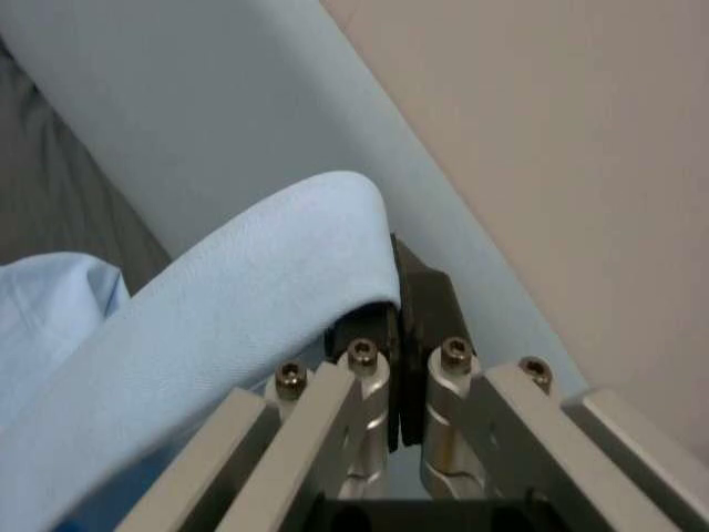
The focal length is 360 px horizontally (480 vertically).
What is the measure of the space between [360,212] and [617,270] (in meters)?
0.494

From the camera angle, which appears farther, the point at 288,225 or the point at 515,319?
the point at 515,319

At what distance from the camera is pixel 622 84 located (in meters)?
0.409

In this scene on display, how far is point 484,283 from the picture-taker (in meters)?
0.480

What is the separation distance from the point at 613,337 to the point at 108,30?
2.620 ft

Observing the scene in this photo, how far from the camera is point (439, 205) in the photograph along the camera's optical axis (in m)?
0.484

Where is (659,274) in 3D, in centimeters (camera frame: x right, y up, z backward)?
(39.4, -0.6, -45.3)

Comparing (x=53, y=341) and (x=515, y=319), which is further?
(x=515, y=319)

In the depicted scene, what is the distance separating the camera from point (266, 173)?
0.505 meters

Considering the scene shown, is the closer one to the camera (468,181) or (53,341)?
(53,341)

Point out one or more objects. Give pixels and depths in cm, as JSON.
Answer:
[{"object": "cloth", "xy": [199, 366], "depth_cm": 11.4}]

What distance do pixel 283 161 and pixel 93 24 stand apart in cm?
33.2

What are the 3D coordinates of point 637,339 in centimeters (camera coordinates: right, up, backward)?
(39.4, -7.4, -48.7)

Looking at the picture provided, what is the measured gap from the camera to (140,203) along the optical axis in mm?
591

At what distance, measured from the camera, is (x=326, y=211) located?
0.120 metres

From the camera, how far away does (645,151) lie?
1.378 ft

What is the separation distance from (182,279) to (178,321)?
0.034ft

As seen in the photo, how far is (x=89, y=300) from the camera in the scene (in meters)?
0.405
